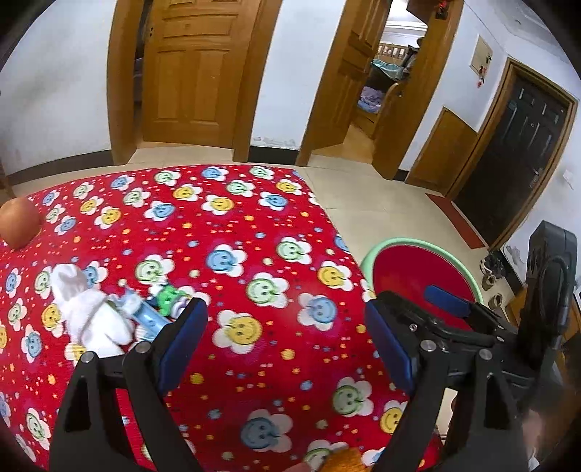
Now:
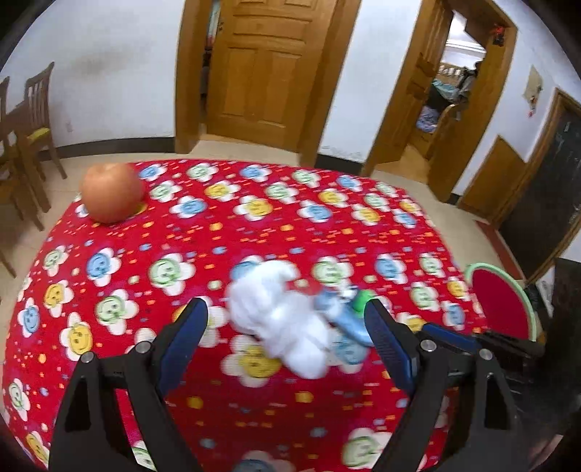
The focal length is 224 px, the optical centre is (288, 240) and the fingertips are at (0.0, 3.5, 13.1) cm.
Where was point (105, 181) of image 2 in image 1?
[9, 215]
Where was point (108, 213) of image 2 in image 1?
[16, 240]
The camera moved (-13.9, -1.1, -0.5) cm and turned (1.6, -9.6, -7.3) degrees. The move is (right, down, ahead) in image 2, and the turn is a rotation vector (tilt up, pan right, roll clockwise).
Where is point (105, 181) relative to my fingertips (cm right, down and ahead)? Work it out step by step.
In image 1: (9, 215)
Lens distortion: too large to triangulate
Depth by eye ≈ 16.1 cm
Right of the camera ≈ -18.2 cm
Down from the camera ≈ -5.9 cm
From the fingertips = (right, down, depth) − fingertips = (-18.2, -5.9, 16.1) − (0.0, 3.5, 13.1) = (-18.2, -9.4, 3.0) cm
Between the fingers? no
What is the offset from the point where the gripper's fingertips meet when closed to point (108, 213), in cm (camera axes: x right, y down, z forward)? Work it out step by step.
In image 1: (16, 240)
Lens distortion: too large to triangulate
Depth by eye ≈ 17.3 cm
Right of the camera ≈ -18.5 cm
Down from the camera ≈ -2.8 cm
From the fingertips = (right, down, depth) − fingertips = (-18.5, -2.8, 17.3) − (0.0, 3.5, 13.1) = (-18.5, -6.3, 4.2) cm
Between the fingers? no
